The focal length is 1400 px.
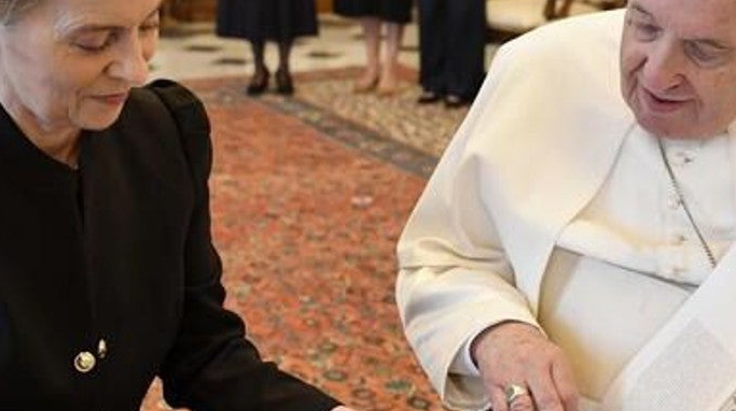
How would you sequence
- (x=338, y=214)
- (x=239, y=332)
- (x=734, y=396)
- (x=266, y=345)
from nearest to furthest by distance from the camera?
(x=734, y=396) → (x=239, y=332) → (x=266, y=345) → (x=338, y=214)

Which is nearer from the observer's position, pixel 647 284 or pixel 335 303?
pixel 647 284

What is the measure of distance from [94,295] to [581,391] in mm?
757

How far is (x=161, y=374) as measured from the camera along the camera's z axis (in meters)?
2.06

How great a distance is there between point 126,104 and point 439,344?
573 millimetres

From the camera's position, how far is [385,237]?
5487 millimetres

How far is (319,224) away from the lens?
222 inches

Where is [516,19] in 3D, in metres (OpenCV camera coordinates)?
(0.84, -1.05, 7.92)

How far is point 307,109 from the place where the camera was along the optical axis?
7.97 metres

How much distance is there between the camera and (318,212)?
5.82 metres

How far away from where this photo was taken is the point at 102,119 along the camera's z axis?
5.60 feet

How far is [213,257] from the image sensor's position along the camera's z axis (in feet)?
6.70

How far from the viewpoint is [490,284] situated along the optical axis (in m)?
2.17

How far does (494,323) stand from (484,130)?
0.38 metres

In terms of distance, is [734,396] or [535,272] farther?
[535,272]

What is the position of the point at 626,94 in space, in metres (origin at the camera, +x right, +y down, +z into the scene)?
(0.37, -0.16, 1.99)

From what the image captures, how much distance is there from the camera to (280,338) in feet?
14.7

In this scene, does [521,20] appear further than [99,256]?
Yes

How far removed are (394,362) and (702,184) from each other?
226cm

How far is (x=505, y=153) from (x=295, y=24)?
6380mm

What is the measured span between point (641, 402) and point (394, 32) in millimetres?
6882

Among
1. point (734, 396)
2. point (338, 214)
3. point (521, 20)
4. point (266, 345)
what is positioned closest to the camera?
point (734, 396)

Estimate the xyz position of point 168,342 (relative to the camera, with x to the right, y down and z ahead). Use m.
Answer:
(-0.28, 0.19, 1.95)
